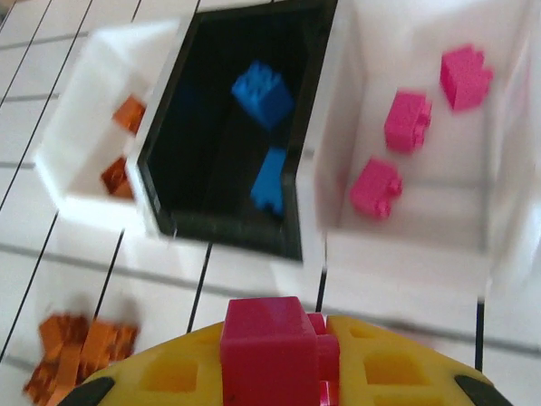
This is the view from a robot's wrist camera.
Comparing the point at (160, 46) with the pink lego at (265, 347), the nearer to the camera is the pink lego at (265, 347).
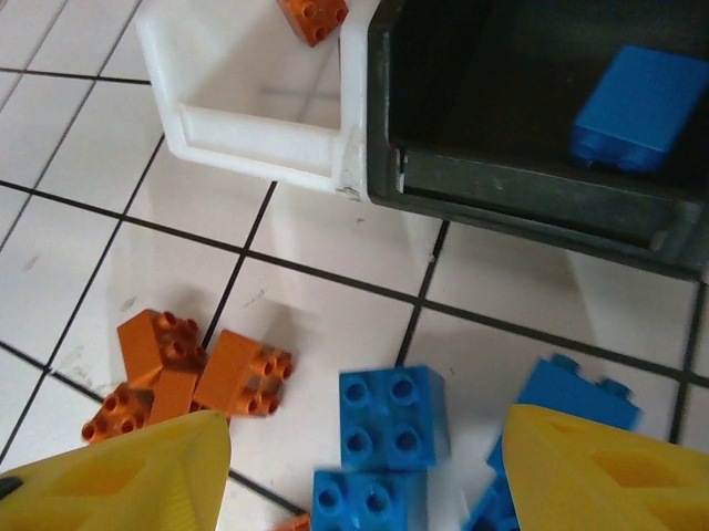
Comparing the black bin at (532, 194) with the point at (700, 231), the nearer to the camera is the point at (700, 231).
